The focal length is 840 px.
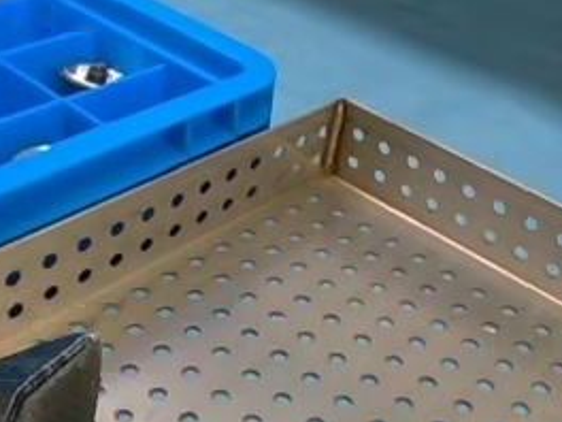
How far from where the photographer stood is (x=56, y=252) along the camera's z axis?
0.30m

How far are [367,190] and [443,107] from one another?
3.99 inches

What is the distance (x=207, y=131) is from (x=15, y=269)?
10.1 centimetres

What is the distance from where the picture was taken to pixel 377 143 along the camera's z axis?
39.7 cm

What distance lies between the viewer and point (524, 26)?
592 mm

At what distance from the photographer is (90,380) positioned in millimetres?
96

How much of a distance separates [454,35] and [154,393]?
14.48 inches

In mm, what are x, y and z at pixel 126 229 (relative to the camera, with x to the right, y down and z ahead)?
(-59, 7, 320)

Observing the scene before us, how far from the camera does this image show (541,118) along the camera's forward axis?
47.9cm

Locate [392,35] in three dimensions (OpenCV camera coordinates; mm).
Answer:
(72, -113, 556)

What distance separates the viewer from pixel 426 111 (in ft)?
1.55

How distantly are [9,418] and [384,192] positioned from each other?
0.33 meters

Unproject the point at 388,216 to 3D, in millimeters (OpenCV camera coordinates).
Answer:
(49, 3, 390)

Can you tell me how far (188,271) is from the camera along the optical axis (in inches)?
13.37

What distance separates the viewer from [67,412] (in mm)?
87

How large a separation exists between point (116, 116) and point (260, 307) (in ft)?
0.40

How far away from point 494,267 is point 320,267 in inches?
3.02

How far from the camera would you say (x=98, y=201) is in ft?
1.03
